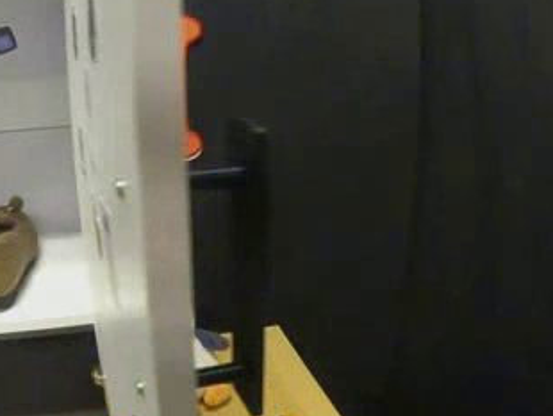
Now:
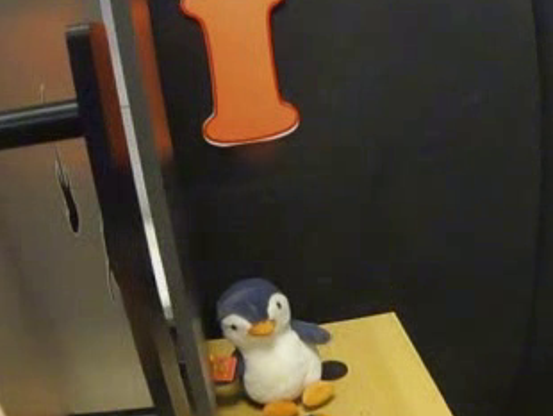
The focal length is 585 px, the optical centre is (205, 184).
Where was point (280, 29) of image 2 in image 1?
[190, 62]
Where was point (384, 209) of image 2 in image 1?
[267, 234]
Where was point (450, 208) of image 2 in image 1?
[328, 235]
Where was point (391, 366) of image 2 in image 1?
[282, 373]
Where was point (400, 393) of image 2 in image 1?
[293, 398]
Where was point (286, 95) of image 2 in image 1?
[187, 124]
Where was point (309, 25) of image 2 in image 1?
[220, 62]
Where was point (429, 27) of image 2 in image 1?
[325, 71]
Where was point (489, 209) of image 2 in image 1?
[364, 238]
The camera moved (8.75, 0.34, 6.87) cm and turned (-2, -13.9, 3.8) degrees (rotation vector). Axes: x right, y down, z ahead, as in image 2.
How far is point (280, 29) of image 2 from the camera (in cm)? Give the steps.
In image 1: (190, 62)
Lens distortion: too large to triangulate
Depth by eye ~ 107.2 cm
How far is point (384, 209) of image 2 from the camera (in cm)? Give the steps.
In image 1: (267, 234)
Lens distortion: too large to triangulate
Depth by eye ~ 116.6 cm
